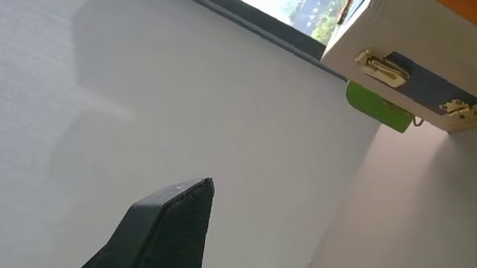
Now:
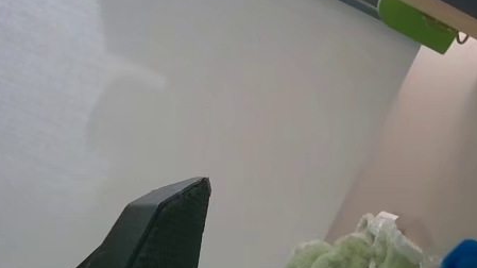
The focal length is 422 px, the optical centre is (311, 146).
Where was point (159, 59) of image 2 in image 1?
[136, 113]
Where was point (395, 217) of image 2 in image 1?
out of view
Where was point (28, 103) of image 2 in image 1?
out of view
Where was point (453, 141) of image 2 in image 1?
[409, 214]
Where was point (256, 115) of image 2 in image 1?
[227, 171]
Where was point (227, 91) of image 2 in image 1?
[200, 148]
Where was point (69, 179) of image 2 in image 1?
[33, 228]
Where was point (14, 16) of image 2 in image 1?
out of view
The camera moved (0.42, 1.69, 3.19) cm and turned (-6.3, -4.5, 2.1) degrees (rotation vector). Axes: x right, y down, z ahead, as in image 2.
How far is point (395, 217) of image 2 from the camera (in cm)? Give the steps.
In image 1: out of view, so can't triangulate
Estimated depth ≈ 33.6 cm
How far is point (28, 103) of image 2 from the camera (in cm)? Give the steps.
In image 1: out of view, so can't triangulate
Estimated depth ≈ 61.3 cm
